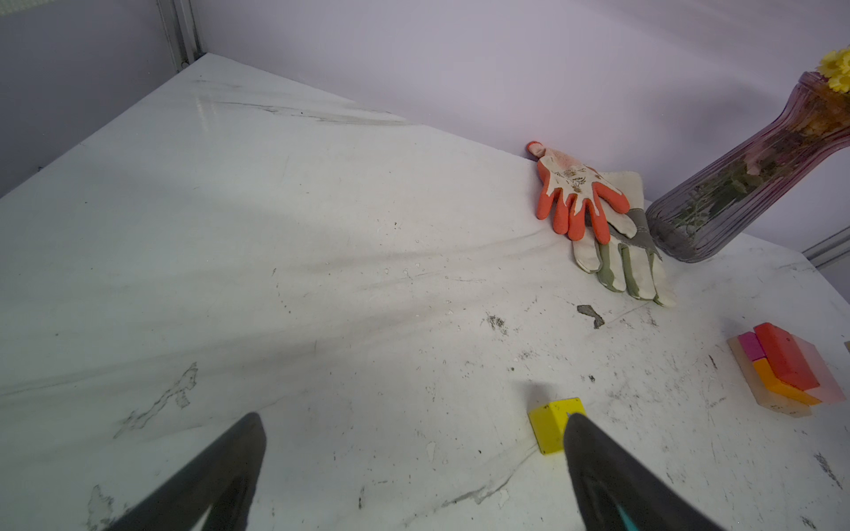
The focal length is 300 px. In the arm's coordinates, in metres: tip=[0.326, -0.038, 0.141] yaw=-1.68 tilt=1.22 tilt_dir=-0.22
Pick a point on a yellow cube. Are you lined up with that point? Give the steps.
Yellow cube: pixel (550, 415)
Going straight down, the gripper lands at: (360, 492)
Offset right in the picture ≈ 0.129 m
Offset up in the picture ≈ 0.041 m
Picture right, in the arm's axes = (cos(yaw), sin(yaw)) = (cos(-1.68), sin(-1.68)) = (-0.109, -0.994)
Picture up, in the arm's axes = (-sin(yaw), cos(yaw)) = (0.994, -0.109)
Move = offset right × picture right + offset up × picture up = 0.129 × (-0.109, -0.994) + 0.041 × (0.994, -0.109) = (0.027, -0.133) m
Target = tip + move = (0.326, -0.038) + (0.027, -0.133) = (0.353, -0.171) m
Distance to move = √(0.027² + (-0.133)²) = 0.136 m
Lined up (within 0.02 m)? 0.136 ≥ 0.02, so no
